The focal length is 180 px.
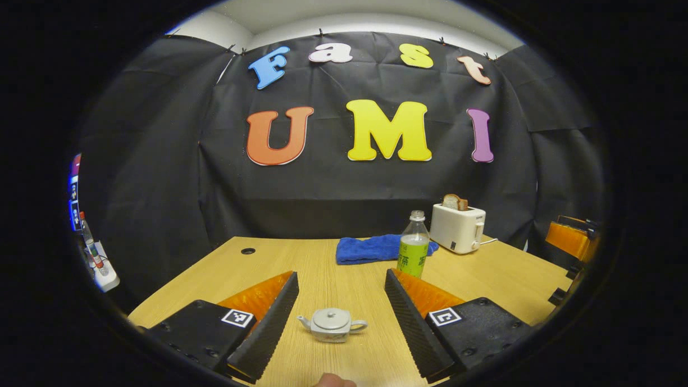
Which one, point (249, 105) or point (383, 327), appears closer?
point (383, 327)

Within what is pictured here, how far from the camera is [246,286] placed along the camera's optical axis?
0.325 metres

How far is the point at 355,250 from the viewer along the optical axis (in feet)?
1.706

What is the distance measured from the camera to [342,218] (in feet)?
2.240

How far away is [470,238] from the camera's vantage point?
44.0 cm

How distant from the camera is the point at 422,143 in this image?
2.155 ft

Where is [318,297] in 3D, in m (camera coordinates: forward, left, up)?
(0.320, 0.054, -0.250)

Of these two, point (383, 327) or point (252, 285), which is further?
point (252, 285)

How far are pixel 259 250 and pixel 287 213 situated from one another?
0.673 feet

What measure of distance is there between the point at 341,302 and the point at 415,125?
73.8 centimetres

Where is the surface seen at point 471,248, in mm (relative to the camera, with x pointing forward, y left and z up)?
(446, -413, -194)

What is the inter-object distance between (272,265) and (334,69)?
957 millimetres

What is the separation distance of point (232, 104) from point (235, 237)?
734 mm

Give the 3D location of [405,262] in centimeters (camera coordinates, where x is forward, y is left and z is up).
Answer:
(30.6, -11.9, -14.7)

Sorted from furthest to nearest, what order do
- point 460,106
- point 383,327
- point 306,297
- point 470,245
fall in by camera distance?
1. point 460,106
2. point 470,245
3. point 306,297
4. point 383,327

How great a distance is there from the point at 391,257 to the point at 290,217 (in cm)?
42.2

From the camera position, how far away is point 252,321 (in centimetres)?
6.0

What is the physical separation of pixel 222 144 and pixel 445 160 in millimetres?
977

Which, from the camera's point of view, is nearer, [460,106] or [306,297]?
[306,297]

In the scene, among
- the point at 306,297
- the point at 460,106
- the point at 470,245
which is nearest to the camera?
the point at 306,297

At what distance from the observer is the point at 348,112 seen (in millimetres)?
679

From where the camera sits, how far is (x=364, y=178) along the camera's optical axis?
67.6cm

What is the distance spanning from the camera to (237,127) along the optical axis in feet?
2.212
